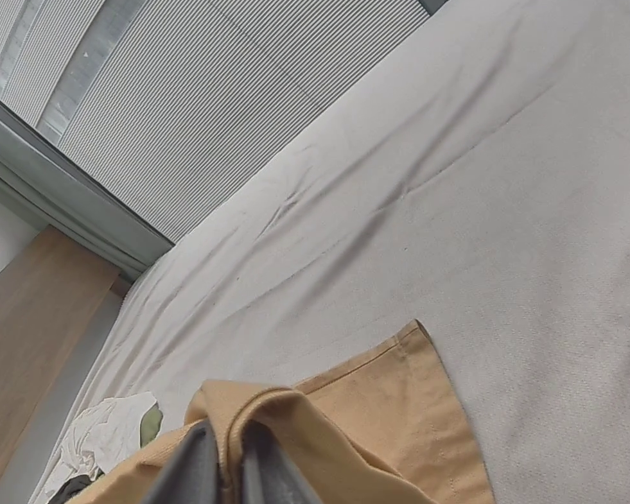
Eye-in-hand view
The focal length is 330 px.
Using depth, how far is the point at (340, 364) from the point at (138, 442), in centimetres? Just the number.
36.3
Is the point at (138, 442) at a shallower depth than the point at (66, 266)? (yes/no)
Yes
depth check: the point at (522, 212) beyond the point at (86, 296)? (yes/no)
No
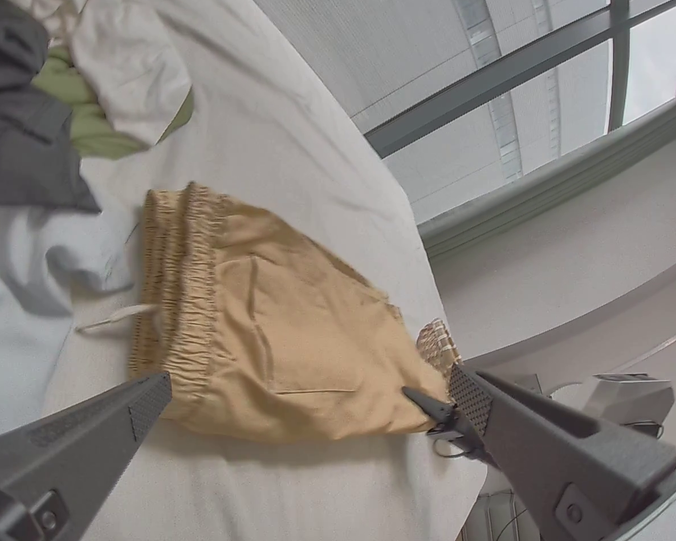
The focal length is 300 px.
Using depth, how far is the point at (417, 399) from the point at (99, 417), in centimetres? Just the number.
39.0
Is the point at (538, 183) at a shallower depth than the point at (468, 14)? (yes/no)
No
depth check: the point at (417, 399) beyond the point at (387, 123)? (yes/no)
No
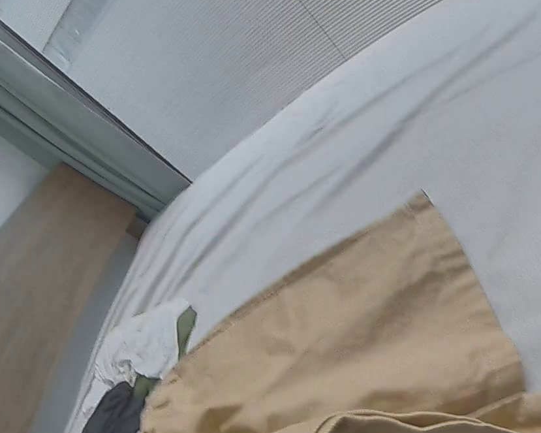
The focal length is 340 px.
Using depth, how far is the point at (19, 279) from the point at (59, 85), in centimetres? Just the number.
71.8
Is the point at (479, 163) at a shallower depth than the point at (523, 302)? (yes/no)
No
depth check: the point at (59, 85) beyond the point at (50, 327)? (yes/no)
Yes
